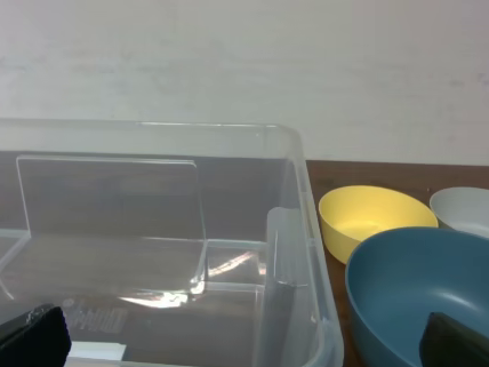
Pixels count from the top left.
Facing the same way as the lens, would the grey bowl at (482, 212) be off to your right or left?
a: left
b: right
b: right

Which side edge, left or right, could the small yellow plastic bowl at (362, 210) reach with the shorter sideways trip?
a: right
b: left
a: right

